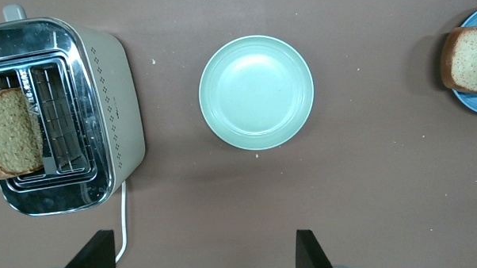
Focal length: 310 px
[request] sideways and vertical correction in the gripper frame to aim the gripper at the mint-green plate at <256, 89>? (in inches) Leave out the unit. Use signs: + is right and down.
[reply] 2.5, -3.3
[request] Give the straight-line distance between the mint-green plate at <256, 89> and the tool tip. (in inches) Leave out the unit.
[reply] 15.9
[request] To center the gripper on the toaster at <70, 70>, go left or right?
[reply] left
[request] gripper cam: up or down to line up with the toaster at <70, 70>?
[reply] up
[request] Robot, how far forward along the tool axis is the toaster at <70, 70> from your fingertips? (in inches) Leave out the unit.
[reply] 8.3
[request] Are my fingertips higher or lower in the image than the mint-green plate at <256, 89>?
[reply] lower
